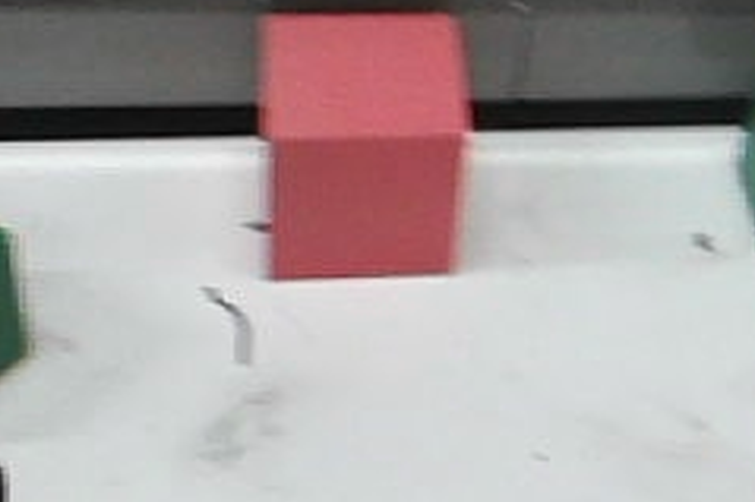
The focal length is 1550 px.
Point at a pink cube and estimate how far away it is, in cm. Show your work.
Pixel: (361, 89)
Opposite edges: (364, 17), (364, 276)
Size in the image = 276 - 17 = 259 px
Actual size ≈ 8.0 cm
Distance from the camera = focal length × actual size / size in the image = 1550 × 8.0 / 259 = 47.9 cm
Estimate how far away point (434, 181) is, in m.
0.46
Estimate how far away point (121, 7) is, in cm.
49.1
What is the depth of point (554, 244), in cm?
50.4
